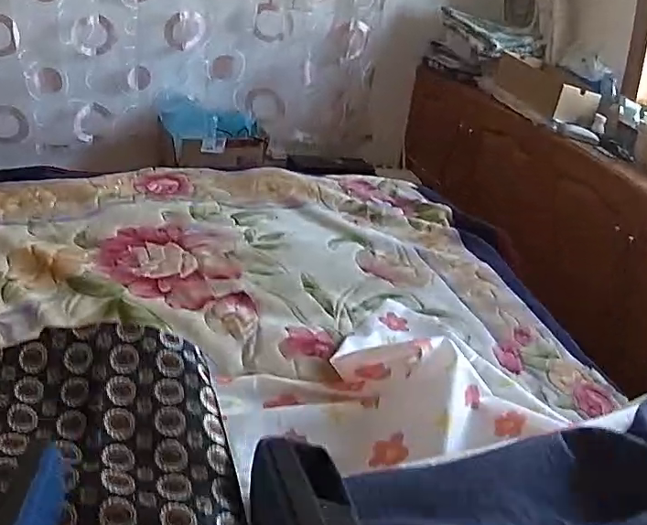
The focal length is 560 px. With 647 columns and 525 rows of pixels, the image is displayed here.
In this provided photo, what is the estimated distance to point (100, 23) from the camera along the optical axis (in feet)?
5.301

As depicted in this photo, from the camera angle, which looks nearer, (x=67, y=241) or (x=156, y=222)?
(x=67, y=241)

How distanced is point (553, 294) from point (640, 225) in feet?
1.274

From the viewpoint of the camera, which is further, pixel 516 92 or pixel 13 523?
pixel 516 92

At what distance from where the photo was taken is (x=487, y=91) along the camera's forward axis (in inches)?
76.28

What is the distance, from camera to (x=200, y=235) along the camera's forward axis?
106.1 cm

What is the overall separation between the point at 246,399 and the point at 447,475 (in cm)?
41.5

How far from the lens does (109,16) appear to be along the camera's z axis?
1.619m

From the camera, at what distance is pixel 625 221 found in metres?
1.444

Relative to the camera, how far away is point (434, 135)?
7.160 ft

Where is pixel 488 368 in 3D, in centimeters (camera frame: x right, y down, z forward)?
(25.5, 15.0, 82.1)

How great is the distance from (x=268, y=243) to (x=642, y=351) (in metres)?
1.082

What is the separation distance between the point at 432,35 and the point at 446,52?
113mm

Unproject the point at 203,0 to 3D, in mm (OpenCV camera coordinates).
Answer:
(-349, -888, 1733)

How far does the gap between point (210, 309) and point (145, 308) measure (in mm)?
102

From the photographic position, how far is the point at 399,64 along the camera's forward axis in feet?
7.104

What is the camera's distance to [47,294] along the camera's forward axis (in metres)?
0.786

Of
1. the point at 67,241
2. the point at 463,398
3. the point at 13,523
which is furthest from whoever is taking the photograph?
the point at 67,241

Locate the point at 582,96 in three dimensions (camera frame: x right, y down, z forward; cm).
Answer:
(88.6, -54.5, 167.9)

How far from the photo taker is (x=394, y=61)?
2.152 meters

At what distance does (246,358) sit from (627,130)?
1614 millimetres

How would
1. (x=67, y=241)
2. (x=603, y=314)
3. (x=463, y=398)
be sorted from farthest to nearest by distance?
(x=603, y=314) > (x=67, y=241) > (x=463, y=398)

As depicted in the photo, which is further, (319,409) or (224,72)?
(224,72)
